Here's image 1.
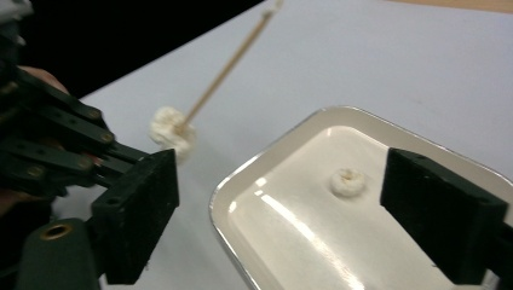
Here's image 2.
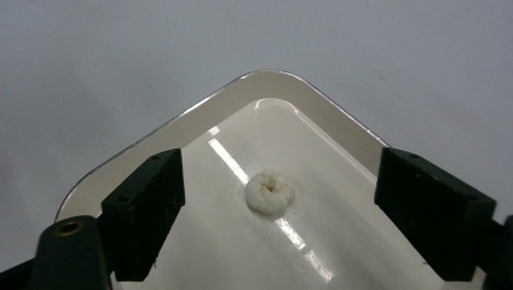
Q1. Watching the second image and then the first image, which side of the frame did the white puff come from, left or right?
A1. left

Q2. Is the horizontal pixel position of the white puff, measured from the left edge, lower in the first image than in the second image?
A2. no

